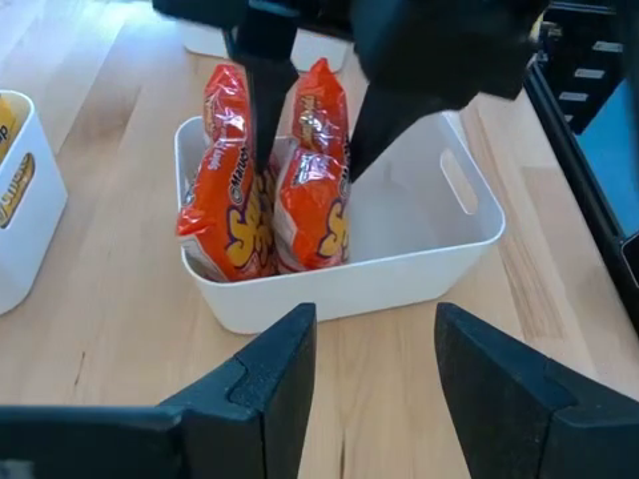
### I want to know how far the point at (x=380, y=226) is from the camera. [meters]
about 0.364 m

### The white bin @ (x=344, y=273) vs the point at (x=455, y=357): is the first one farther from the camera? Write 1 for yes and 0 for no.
1

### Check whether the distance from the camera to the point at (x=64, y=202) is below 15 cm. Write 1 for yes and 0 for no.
0

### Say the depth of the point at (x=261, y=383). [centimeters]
about 6.5 cm

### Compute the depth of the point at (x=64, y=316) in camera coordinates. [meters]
about 0.295 m

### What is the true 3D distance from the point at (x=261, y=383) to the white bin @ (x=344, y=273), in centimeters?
about 18.1 cm

